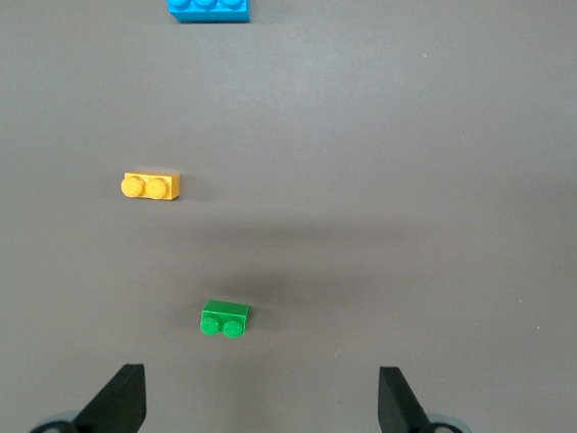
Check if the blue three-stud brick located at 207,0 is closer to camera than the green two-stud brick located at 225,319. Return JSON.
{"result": true}
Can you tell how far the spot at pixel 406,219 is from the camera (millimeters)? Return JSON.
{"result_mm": 554}
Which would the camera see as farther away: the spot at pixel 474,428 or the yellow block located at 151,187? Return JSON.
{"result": "spot at pixel 474,428"}
